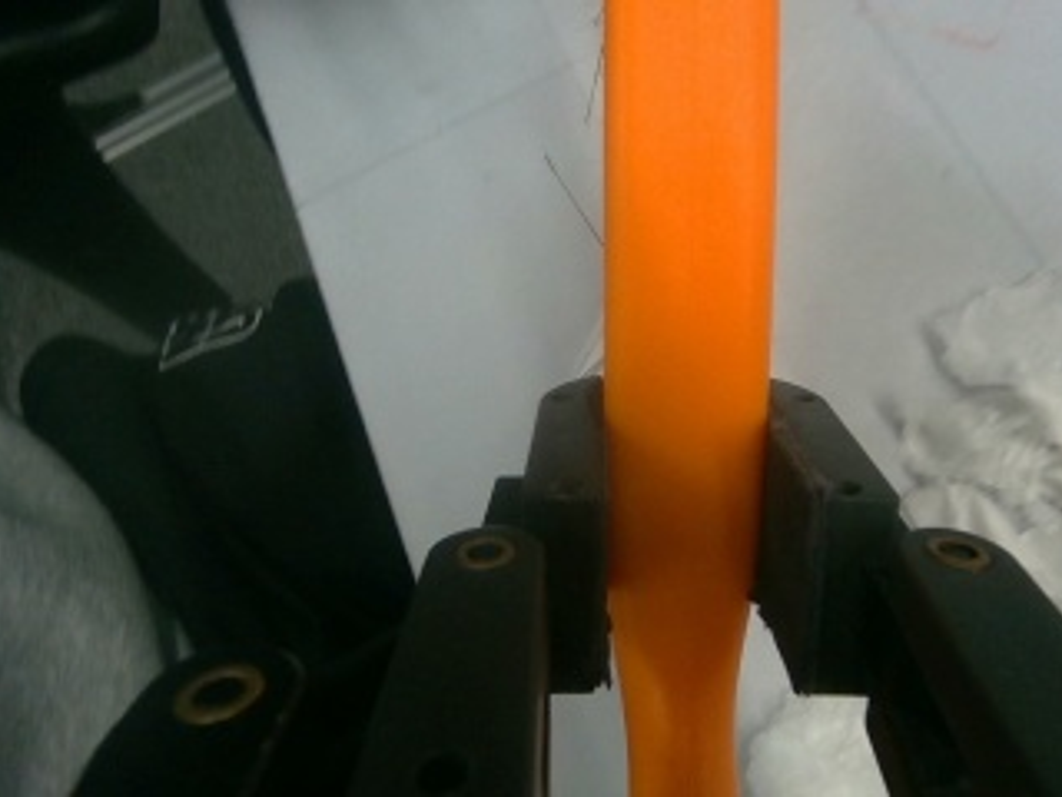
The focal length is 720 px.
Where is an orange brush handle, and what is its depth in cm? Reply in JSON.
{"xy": [688, 48], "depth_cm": 8.3}
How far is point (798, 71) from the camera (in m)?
0.23
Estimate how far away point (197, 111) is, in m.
1.11
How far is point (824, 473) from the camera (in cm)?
7.9
